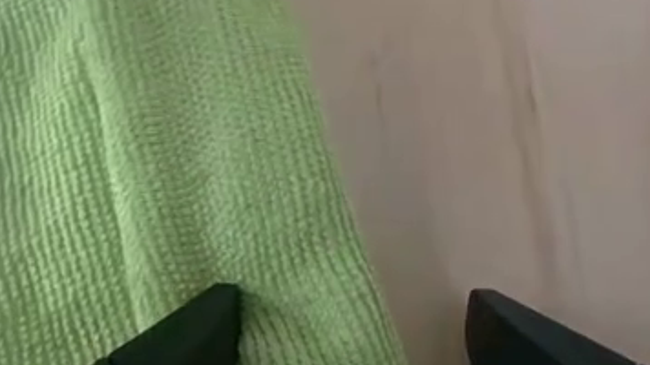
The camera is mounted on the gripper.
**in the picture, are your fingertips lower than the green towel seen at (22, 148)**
yes

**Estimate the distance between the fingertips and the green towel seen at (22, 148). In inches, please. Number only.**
2.8

